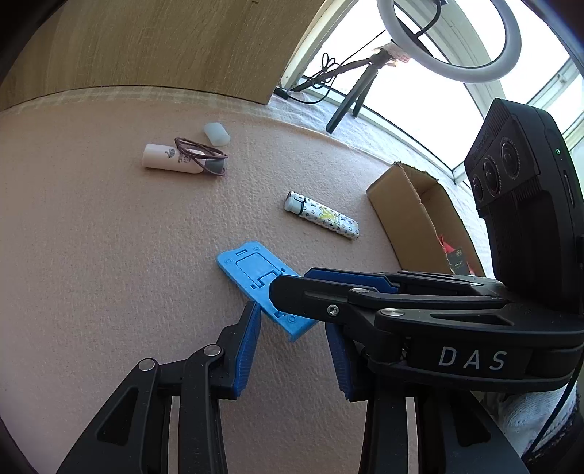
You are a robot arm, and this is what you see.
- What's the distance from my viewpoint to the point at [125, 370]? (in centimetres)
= 9.0
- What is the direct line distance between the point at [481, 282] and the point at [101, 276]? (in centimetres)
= 23.2
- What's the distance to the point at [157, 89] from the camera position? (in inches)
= 8.1
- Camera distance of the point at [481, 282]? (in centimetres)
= 9.5
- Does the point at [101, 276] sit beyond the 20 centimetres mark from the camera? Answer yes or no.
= No
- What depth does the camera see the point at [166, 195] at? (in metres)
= 0.154
